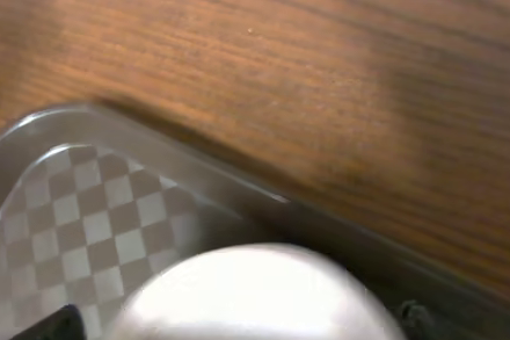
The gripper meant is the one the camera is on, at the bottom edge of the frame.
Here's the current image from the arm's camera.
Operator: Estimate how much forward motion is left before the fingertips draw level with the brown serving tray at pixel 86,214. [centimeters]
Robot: 7.6
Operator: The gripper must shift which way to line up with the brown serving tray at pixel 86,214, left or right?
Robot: left
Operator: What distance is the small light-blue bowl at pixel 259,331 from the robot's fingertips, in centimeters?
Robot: 3.1
